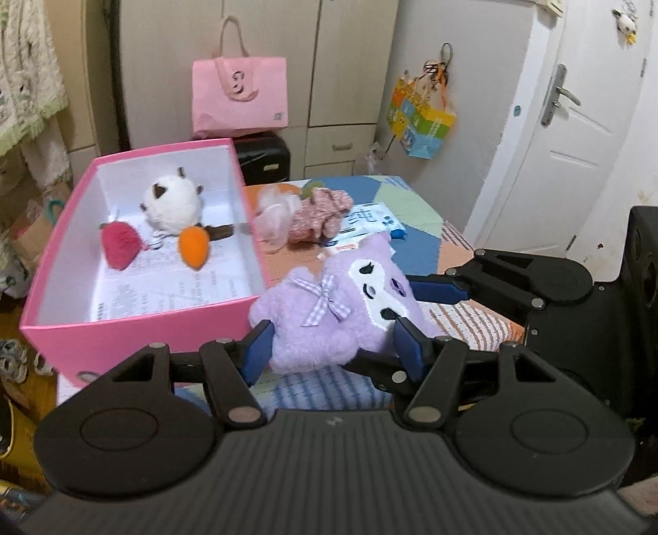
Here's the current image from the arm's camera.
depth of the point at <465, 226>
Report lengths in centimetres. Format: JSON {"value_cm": 95.9}
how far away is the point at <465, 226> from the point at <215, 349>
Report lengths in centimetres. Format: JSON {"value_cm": 99.8}
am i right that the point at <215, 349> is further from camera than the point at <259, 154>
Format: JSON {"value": false}
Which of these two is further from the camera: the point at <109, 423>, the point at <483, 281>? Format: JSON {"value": "point at <483, 281>"}
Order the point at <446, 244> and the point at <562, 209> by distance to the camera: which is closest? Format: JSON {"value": "point at <446, 244>"}
